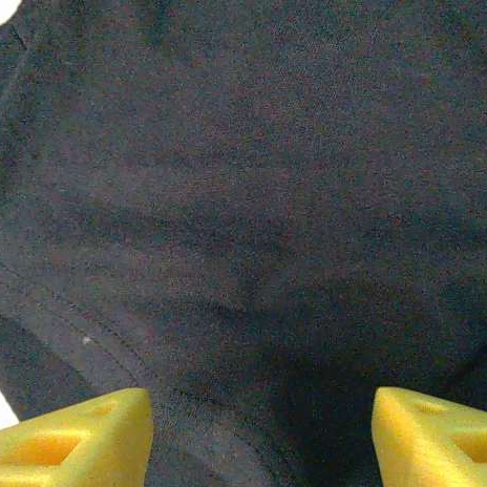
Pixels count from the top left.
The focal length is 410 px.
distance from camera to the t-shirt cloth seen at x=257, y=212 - 0.137 meters.
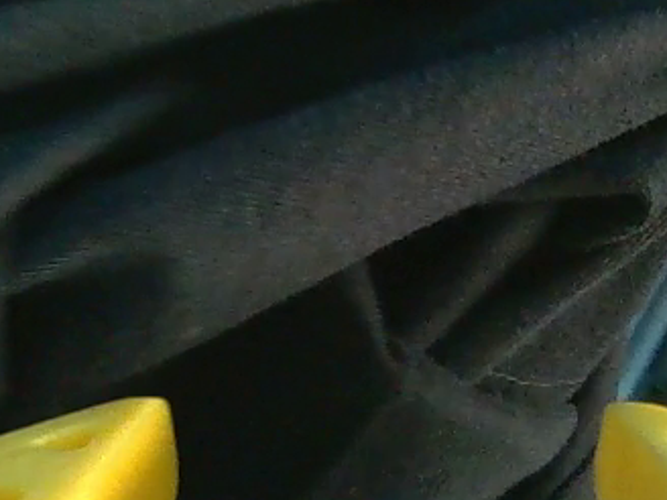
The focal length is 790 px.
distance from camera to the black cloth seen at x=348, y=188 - 0.095 meters.
